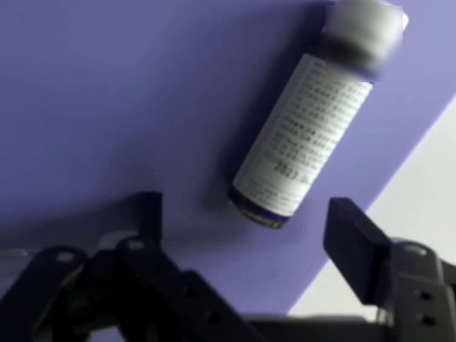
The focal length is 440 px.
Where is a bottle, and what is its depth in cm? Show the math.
Location: (329, 86)
Endpoints: (284, 90), (347, 126)
Size in pixels = √((347 − 284)² + (126 − 90)²) = 73 px
Actual size ≈ 2.4 cm
Distance from the camera = focal length × actual size / size in pixels = 440 × 2.4 / 73 = 14.5 cm
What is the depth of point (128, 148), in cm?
15.5
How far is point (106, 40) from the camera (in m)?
0.140
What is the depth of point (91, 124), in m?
0.150
